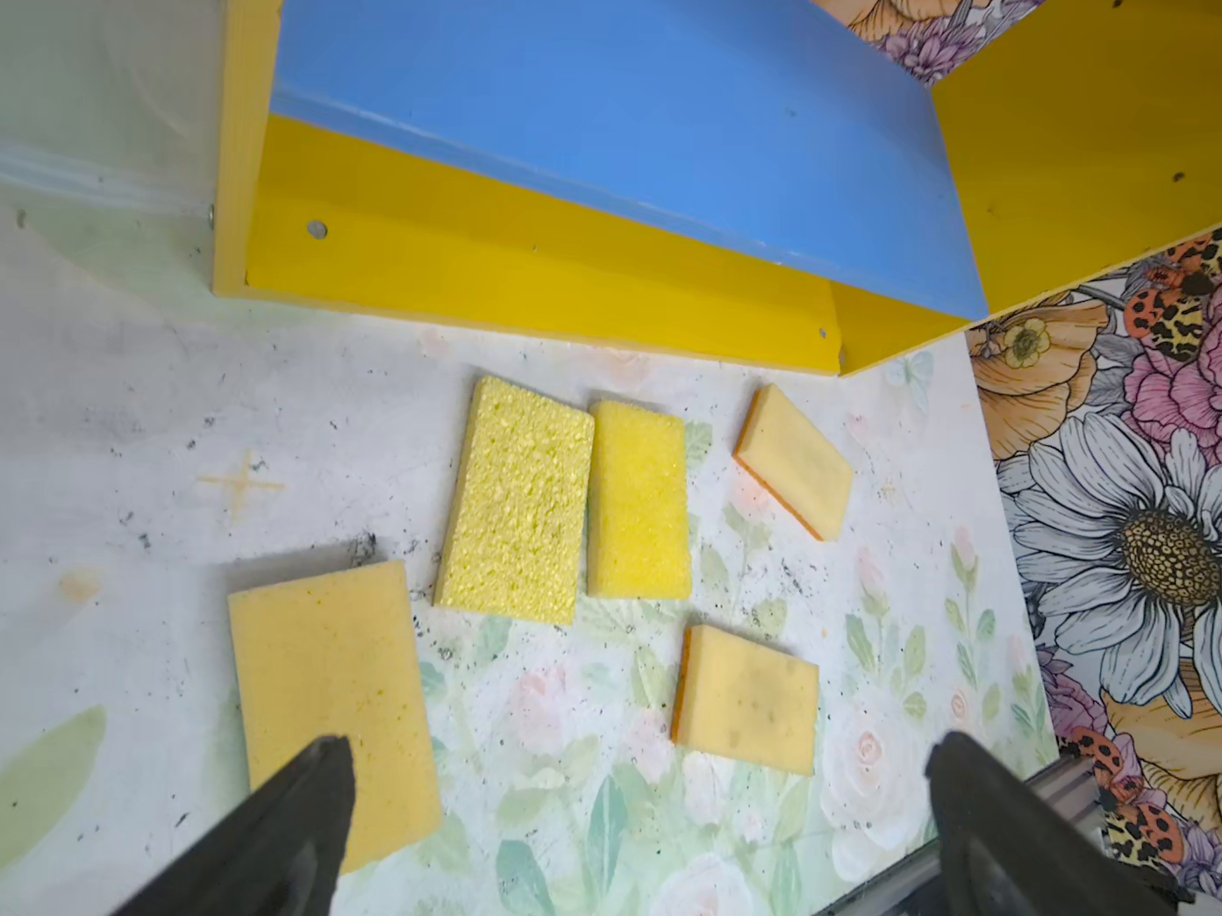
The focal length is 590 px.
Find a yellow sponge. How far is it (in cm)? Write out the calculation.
Pixel: (522, 485)
Edge pixels: (502, 615), (543, 397)
Apparent size = √((543 − 502)² + (615 − 397)²) = 222 px
Real size ≈ 11.9 cm
Depth = focal length × real size / apparent size = 590 × 11.9 / 222 = 31.6 cm
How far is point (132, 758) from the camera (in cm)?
22.8
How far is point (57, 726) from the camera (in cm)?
21.9
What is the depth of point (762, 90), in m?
0.345
